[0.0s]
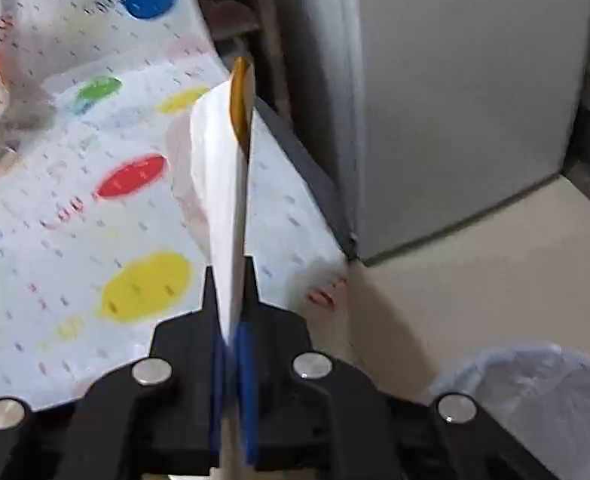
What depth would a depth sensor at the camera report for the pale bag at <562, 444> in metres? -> About 0.393 metres.
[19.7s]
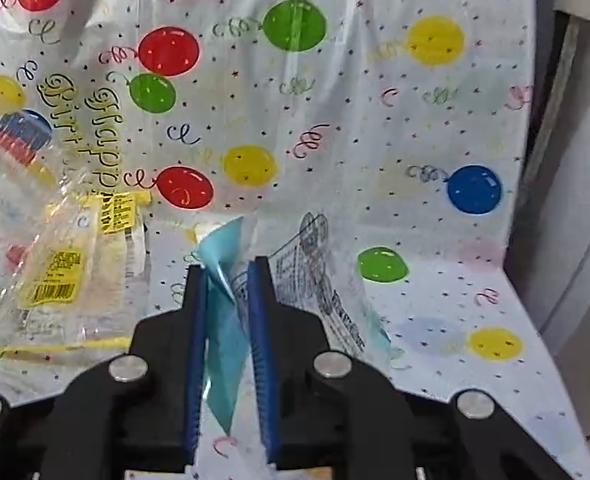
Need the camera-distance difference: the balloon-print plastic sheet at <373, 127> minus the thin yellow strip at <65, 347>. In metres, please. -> About 0.111 metres.
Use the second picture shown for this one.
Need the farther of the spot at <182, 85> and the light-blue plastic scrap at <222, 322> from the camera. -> The spot at <182, 85>.
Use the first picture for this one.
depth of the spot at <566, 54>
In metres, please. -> About 0.656 metres.
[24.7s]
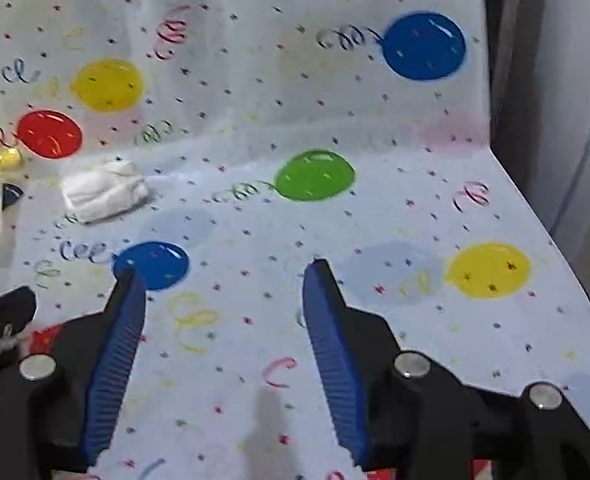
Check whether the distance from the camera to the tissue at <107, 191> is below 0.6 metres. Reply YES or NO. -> YES.
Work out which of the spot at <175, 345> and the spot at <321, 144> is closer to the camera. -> The spot at <175, 345>.
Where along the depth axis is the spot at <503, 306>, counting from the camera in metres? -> About 0.213 metres.
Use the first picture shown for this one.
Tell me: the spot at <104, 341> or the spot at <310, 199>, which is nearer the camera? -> The spot at <104, 341>.
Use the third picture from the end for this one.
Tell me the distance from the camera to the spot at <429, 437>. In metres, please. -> About 0.069 metres.
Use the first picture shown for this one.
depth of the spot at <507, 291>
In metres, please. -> About 0.735 metres.
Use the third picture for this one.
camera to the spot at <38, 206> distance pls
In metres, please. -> About 0.289 metres.
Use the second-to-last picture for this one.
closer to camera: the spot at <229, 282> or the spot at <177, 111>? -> The spot at <229, 282>.
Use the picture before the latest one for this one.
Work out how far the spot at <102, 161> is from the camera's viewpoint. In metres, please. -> About 0.397 metres.
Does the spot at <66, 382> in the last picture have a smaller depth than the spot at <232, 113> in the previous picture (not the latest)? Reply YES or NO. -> YES.
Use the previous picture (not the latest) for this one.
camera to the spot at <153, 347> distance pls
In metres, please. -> About 0.084 metres.
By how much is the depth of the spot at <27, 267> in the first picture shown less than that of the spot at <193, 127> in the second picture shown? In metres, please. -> 0.133 metres.
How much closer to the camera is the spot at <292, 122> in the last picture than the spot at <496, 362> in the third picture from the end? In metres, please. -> 0.073 metres.
